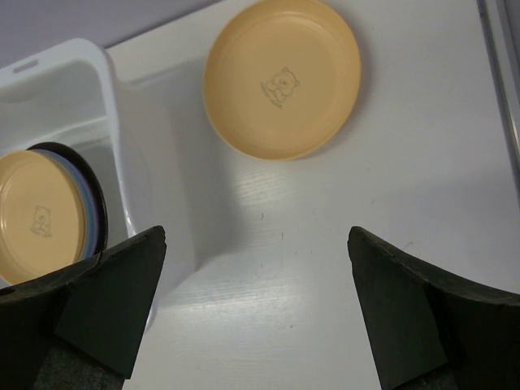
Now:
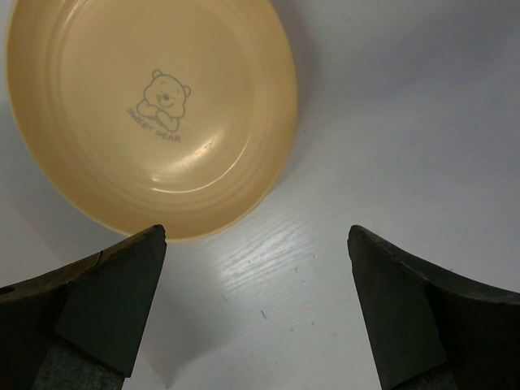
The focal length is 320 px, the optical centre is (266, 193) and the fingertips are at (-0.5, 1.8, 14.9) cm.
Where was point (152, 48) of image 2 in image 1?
[288, 55]
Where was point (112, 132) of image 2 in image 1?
[246, 91]
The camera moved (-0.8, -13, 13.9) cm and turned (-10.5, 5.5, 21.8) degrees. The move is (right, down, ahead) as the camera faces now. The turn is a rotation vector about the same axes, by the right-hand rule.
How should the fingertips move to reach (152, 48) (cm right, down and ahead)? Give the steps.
Match in image 1: (288, 55)
Lens distortion: small
With the camera's turn undone = (288, 55) rotated by (10.5, -5.5, -21.8) degrees = (188, -13)
Shift in y = -13 − 48 = -61 px
Pixels from centre = -13 − 193 = -206 px
Depth = (focal length × move down − pixels from centre × move ahead) / shift = (320 × (-13) − (-206) × 13.9) / (-61) = (-4160 − (-2863.4)) / (-61) = -1296.6 / (-61) = 21.3 cm
Right of the camera ≈ -7.7 cm
Down from the camera ≈ -9.8 cm
Offset = (right, down, depth) − fingertips = (-7.7, -9.8, 21.3) − (-0.5, 1.8, 14.9) = (-7.2, -11.6, 6.4) cm
Between the fingers? no
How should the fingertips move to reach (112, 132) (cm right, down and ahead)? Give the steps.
Match in image 1: (246, 91)
Lens distortion: small
With the camera's turn undone = (246, 91) rotated by (10.5, -5.5, -21.8) degrees = (161, 43)
Shift in y = 43 − 132 = -89 px
Pixels from centre = 43 − 193 = -150 px
Depth = (focal length × move down − pixels from centre × move ahead) / shift = (320 × (-13) − (-150) × 13.9) / (-89) = (-4160 − (-2085)) / (-89) = -2075 / (-89) = 23.3 cm
Right of the camera = (x − centre x) × depth / focal length = (112 − 266) × 23.3 / 320 = -11.2 cm
Down from the camera = (y − centre y) × depth / focal length = (132 − 193) × 23.3 / 320 = -4.4 cm
Offset = (right, down, depth) − fingertips = (-11.2, -4.4, 23.3) − (-0.5, 1.8, 14.9) = (-10.7, -6.2, 8.4) cm
Between the fingers? no
